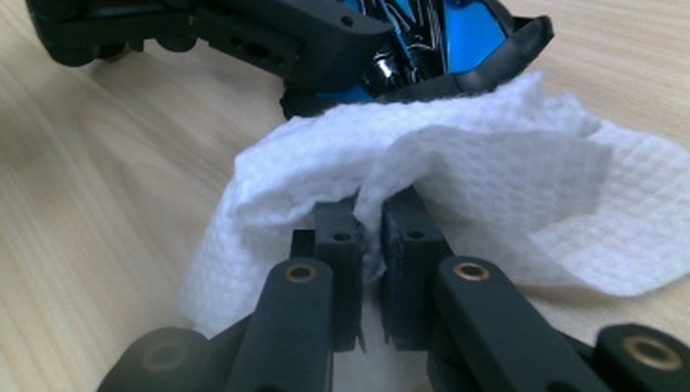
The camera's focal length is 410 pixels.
Which is closer to the camera if you compare the point at (x=519, y=236) and the point at (x=110, y=183)?
(A) the point at (x=110, y=183)
(B) the point at (x=519, y=236)
B
Distance of the white wet wipe located at (x=454, y=176) from the lens?
(A) 31 centimetres
(B) 59 centimetres
(C) 8 centimetres
(D) 16 centimetres
C
The point at (x=372, y=118) is how far from the camera?
(A) 8 centimetres
(B) 12 centimetres
(C) 6 centimetres
(D) 16 centimetres
A
distance from camera to the point at (x=612, y=195)?
(A) 22 centimetres
(B) 9 centimetres
(C) 6 centimetres
(D) 14 centimetres
B
